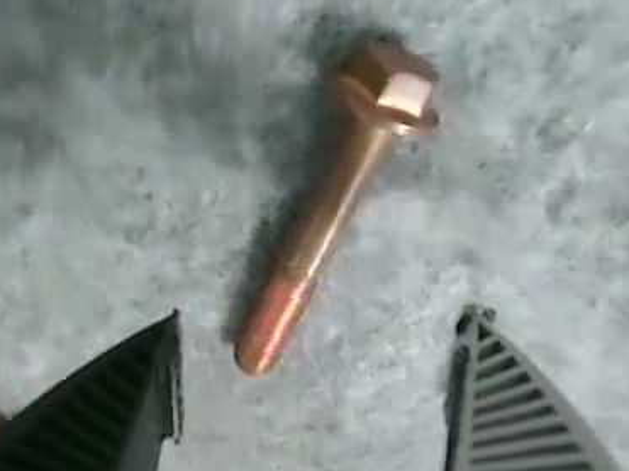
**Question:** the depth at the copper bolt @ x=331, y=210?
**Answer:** It's roughly 5.8 inches from the lens.

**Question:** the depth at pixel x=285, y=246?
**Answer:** It's roughly 6.1 inches from the lens.

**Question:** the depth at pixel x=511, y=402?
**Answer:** It's roughly 4.1 inches from the lens.

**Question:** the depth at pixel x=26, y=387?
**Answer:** It's roughly 6.8 inches from the lens.

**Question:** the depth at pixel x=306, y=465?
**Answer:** It's roughly 7.4 inches from the lens.

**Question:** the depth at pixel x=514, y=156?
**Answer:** It's roughly 5.9 inches from the lens.

